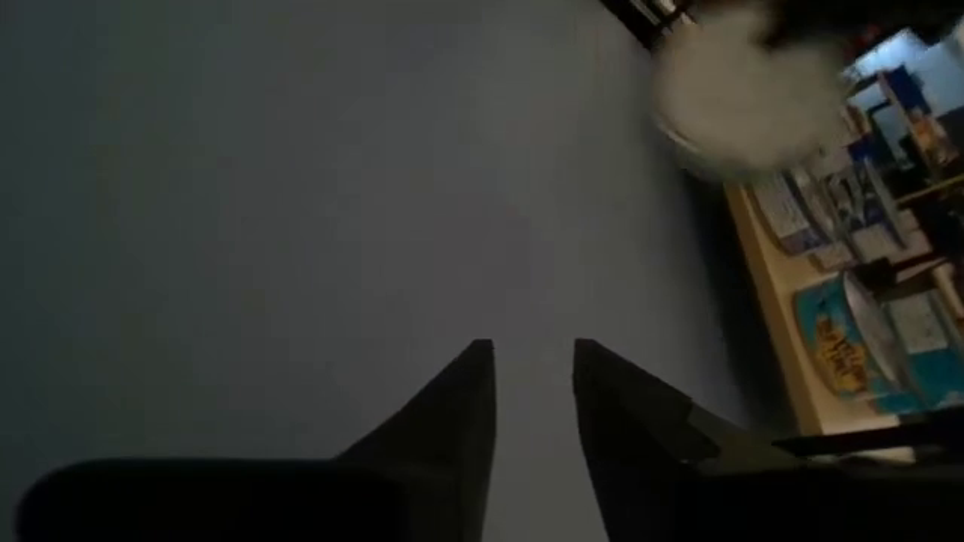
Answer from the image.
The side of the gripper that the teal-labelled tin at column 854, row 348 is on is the right.
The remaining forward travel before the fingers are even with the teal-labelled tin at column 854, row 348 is 0.173 metres.
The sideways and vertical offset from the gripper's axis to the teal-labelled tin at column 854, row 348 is 0.221 metres to the right and 0.095 metres down.
